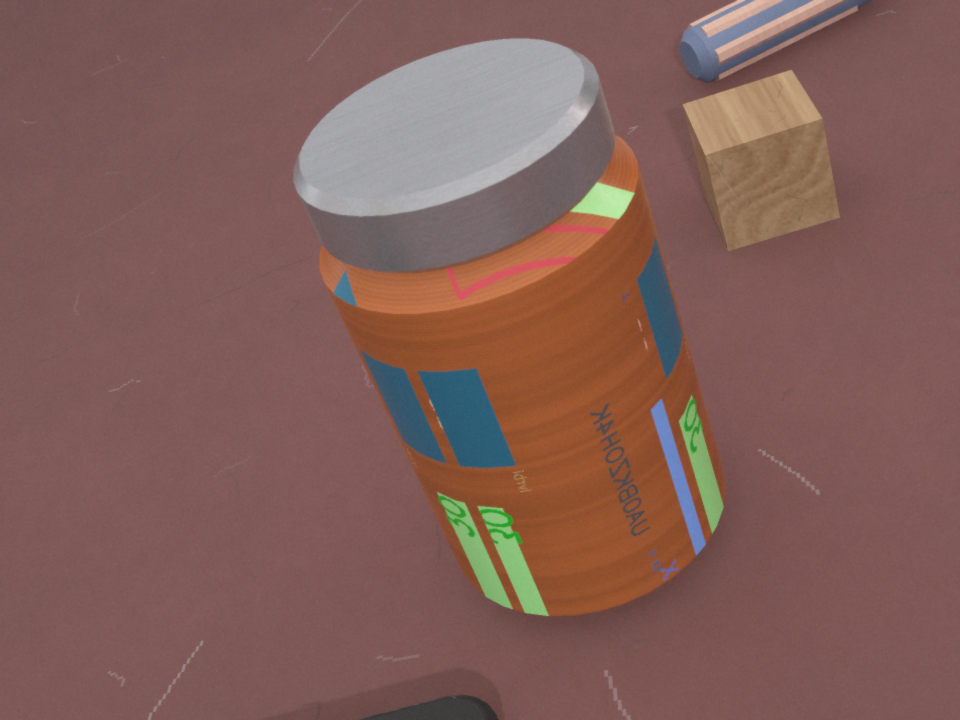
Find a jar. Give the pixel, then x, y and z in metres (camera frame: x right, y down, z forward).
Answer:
(518, 321), at (0.006, -0.006, 0.209)

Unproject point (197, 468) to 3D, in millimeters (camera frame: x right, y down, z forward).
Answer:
(-76, 29, 341)

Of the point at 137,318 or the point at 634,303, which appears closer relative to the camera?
the point at 634,303

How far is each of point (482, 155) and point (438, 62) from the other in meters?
0.04

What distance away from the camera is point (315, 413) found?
343 mm

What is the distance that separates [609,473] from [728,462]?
0.06m

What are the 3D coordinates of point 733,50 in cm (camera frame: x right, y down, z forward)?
(8.1, -9.9, 40.5)

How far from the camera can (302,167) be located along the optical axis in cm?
21.9

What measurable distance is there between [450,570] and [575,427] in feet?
0.23

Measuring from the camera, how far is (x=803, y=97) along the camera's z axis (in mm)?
331

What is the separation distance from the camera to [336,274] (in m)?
0.22

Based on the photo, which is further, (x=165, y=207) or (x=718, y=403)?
(x=165, y=207)

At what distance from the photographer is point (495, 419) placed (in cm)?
22.1

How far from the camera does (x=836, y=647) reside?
0.768 feet

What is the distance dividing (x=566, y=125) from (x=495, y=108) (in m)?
0.02

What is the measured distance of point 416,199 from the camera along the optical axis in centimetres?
19.9

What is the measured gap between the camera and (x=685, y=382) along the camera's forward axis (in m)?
0.24

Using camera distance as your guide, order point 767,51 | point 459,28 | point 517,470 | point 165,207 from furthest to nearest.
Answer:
point 459,28 > point 165,207 > point 767,51 > point 517,470
